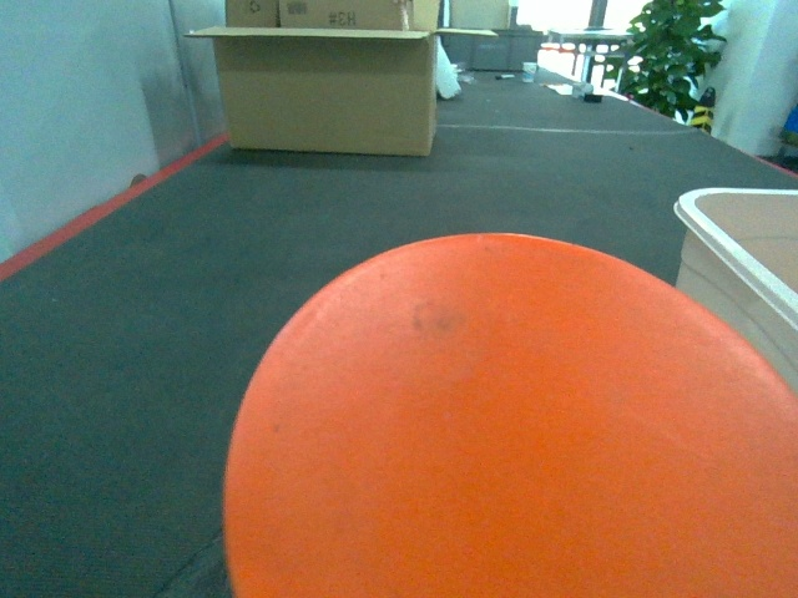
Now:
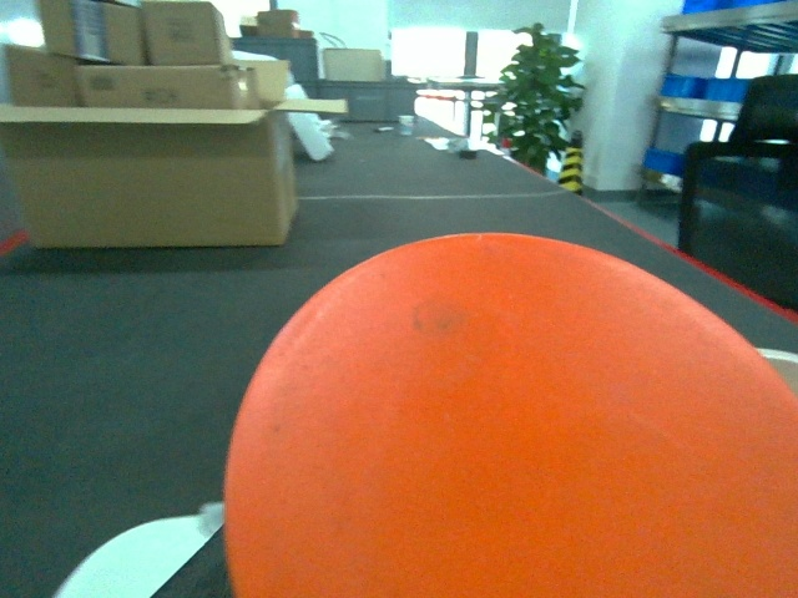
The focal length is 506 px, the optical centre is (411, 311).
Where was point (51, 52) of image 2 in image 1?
out of view
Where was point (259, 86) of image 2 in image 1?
[417, 18]
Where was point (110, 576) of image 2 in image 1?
hidden
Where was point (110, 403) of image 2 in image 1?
[317, 242]
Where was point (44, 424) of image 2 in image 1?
[275, 249]
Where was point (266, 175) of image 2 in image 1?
[422, 91]
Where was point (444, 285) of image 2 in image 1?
moved
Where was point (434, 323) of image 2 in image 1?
moved
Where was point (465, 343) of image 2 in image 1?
moved
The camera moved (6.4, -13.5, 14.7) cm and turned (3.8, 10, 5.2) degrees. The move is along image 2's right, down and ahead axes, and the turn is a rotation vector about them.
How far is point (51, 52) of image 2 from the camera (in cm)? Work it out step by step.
In image 1: out of view, so can't triangulate
Depth ≈ 84.3 cm
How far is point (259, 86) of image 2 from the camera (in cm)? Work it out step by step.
In image 1: (417, 18)
Lens distortion: small
Without the rotation = (417, 18) rotated by (-3.8, -10, -5.2) degrees = (305, 61)
Shift in x = 305 − 259 = 46 px
Pixels from centre = 305 − 411 = -106 px
Depth = (focal length × move right − pixels from centre × move ahead) / shift = (506 × 6.4 − (-106) × 14.7) / 46 = (3238.4 − (-1558.2)) / 46 = 4796.6 / 46 = 104.3 cm
